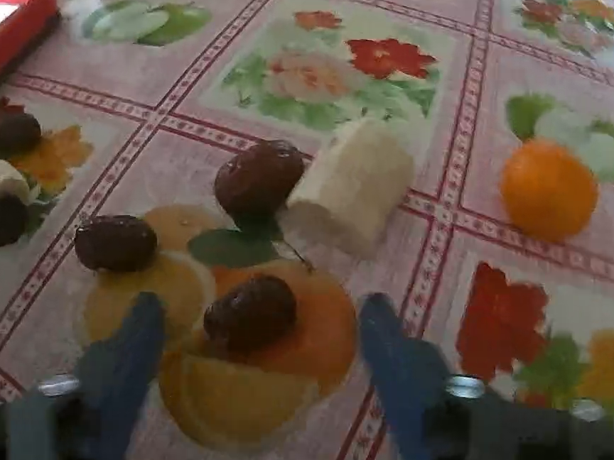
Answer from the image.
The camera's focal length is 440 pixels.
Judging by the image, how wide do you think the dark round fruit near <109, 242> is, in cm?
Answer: 1.8 cm
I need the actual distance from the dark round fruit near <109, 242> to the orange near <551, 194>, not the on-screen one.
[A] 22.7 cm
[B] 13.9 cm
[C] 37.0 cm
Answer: [B]
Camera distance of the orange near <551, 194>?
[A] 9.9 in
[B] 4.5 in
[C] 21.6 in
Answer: [B]
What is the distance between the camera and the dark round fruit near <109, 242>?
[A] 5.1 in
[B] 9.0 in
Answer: [A]
